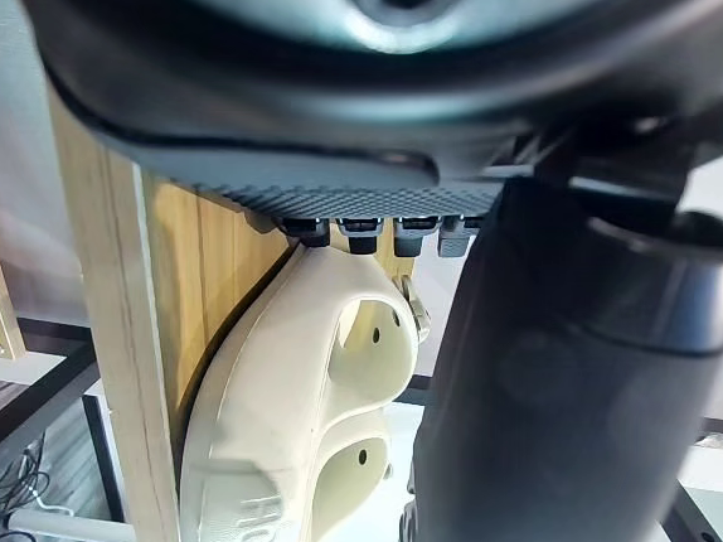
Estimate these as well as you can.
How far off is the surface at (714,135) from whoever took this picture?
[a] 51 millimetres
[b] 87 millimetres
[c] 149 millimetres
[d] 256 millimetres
a
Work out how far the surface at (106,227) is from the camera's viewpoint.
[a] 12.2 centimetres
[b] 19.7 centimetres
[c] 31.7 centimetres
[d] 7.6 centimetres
d
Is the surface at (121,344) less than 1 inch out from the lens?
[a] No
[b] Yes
a
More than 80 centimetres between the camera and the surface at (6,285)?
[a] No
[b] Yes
a
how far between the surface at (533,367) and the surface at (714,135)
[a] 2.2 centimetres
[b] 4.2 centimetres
b
